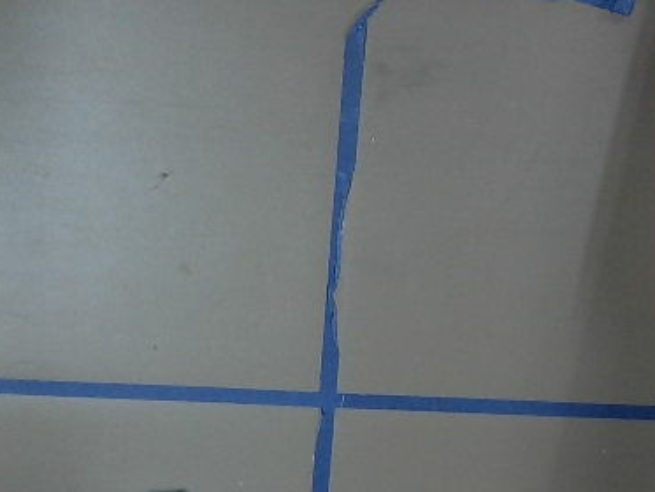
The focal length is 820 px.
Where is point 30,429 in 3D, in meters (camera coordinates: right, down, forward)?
(-0.169, 0.104, 0.479)

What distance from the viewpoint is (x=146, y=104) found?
0.41 metres

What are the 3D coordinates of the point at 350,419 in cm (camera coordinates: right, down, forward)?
(1.3, 10.0, 47.7)

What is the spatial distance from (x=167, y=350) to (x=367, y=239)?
0.420 feet

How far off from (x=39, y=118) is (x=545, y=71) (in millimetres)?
253

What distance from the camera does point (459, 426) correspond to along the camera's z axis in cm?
47.9

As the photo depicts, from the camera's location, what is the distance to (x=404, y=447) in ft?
1.59

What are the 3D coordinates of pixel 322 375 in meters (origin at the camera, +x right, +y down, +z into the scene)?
(-0.003, 0.073, 0.466)

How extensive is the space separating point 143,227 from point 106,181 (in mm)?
30

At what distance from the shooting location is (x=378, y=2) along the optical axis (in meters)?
0.39

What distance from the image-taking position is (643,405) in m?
0.47

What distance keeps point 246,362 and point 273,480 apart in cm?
8.1

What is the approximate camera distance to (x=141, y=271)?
44.2 cm

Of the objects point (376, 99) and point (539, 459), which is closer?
point (376, 99)

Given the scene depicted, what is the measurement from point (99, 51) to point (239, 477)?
0.26 metres

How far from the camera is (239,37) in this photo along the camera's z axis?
39.6cm

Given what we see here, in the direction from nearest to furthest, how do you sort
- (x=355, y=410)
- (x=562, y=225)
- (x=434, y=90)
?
(x=434, y=90), (x=562, y=225), (x=355, y=410)

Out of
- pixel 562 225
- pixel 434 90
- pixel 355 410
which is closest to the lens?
pixel 434 90

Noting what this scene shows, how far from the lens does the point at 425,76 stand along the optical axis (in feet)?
1.32

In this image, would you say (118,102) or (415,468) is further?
(415,468)

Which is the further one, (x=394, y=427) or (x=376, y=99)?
(x=394, y=427)

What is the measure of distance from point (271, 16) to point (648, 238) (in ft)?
0.76

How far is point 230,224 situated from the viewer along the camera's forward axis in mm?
432
